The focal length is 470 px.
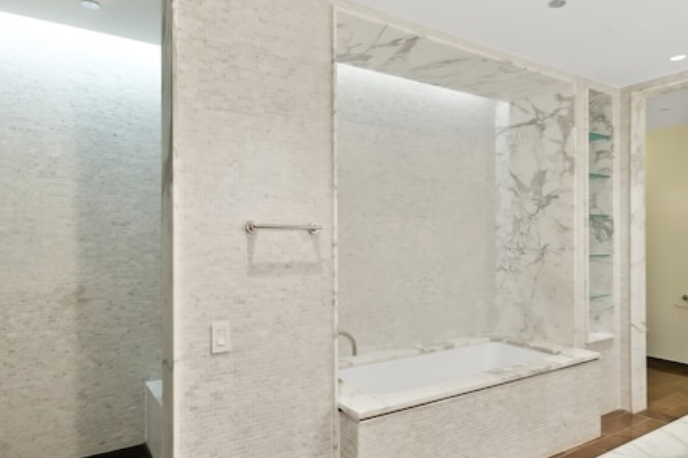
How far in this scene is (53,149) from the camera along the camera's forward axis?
2.66m

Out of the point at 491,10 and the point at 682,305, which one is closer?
the point at 491,10

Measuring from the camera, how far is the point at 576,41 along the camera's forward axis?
2705 mm

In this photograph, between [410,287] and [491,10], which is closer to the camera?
[491,10]

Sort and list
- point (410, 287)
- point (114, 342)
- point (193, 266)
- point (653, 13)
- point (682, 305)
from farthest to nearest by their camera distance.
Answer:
point (682, 305) > point (410, 287) > point (114, 342) > point (653, 13) > point (193, 266)

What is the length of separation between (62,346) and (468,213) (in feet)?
9.04

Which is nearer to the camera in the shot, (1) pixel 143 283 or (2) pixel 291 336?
(2) pixel 291 336

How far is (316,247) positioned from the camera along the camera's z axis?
85.7 inches

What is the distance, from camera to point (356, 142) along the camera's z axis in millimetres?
3142

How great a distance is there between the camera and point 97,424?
108 inches

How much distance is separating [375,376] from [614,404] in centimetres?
192

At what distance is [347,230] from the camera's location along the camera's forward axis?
3.08 meters

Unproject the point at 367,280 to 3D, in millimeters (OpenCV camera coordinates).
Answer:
(163, 347, 3149)

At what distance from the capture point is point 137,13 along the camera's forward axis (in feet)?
7.96

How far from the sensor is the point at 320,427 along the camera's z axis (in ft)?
7.00

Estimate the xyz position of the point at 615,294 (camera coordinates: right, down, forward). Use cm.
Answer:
(200, 48, 334)

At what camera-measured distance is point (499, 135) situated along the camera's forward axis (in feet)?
12.2

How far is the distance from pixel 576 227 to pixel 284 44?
2.28 metres

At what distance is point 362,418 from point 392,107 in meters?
2.10

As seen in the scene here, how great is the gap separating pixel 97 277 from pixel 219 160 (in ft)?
4.28

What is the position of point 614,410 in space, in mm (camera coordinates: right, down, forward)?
(2032, 1366, 3369)

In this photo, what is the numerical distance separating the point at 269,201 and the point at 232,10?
2.59 ft

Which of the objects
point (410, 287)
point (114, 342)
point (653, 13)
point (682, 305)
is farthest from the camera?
point (682, 305)
